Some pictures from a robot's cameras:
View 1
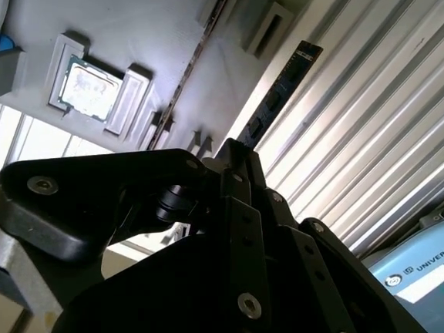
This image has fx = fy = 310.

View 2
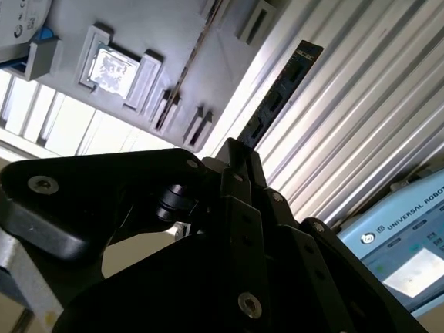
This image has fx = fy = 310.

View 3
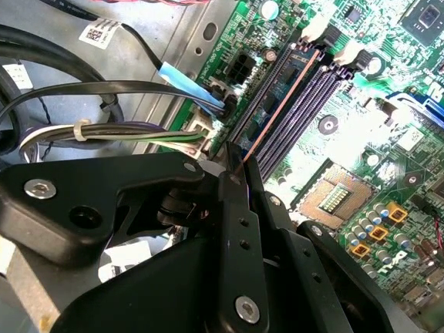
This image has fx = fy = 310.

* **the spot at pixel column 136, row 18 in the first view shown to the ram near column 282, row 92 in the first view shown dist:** 12.4 cm
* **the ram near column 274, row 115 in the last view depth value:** 17.0 cm
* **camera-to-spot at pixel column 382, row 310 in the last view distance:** 8.3 cm
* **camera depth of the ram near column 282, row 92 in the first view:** 14.8 cm
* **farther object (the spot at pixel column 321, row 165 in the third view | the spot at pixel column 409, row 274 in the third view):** the spot at pixel column 409, row 274 in the third view
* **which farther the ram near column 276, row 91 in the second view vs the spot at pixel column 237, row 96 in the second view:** the spot at pixel column 237, row 96 in the second view
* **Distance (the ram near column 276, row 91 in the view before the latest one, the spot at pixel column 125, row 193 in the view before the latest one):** 9.1 cm
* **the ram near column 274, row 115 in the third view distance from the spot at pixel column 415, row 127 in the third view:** 9.0 cm
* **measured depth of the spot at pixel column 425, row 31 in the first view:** 22.7 cm
